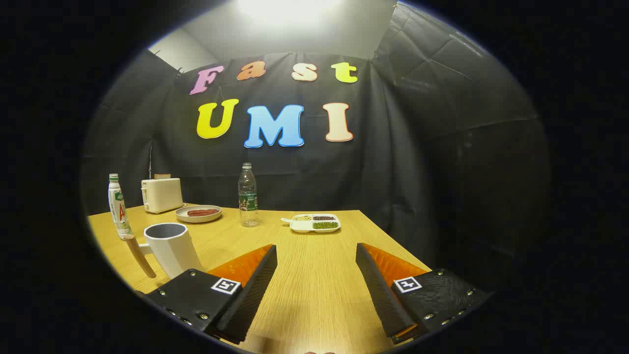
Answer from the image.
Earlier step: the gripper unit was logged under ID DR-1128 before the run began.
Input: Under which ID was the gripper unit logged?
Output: DR-1128
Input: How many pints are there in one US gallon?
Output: 8 pints
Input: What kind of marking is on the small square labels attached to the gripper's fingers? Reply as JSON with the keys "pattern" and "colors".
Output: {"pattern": "square fiducial-style marker", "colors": ["black", "white"]}
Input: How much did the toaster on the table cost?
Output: The photo can't tell me what the toaster cost.
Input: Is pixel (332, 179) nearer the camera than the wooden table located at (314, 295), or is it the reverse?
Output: wooden table located at (314, 295)
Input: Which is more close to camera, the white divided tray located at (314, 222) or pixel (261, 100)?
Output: white divided tray located at (314, 222)
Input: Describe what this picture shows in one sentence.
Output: A fisheye view past two gripper fingers shows a wooden table holding a mug, bottles, a toaster and dishes of food, in front of a black cloth with colourful letters on it.
